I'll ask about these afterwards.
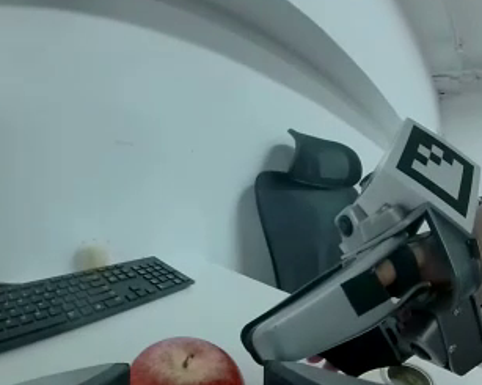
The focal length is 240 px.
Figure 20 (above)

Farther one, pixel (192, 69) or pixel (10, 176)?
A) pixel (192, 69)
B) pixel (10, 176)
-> A
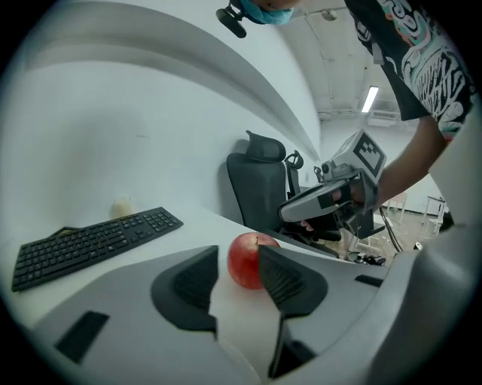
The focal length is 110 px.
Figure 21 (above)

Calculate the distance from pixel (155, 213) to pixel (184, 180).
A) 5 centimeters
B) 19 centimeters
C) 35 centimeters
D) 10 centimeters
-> B
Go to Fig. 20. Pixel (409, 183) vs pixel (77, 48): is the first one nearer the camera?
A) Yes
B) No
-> A
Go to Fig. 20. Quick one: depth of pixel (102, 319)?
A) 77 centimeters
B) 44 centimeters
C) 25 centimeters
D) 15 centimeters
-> C
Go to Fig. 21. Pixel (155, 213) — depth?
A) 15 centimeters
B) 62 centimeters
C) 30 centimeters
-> C
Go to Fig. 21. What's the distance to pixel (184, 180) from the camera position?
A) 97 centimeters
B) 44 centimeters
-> B
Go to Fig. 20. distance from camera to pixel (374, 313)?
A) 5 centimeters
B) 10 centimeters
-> B
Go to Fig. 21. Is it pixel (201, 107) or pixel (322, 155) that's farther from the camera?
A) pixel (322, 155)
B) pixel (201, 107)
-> A
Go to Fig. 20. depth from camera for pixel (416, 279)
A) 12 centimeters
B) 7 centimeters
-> A
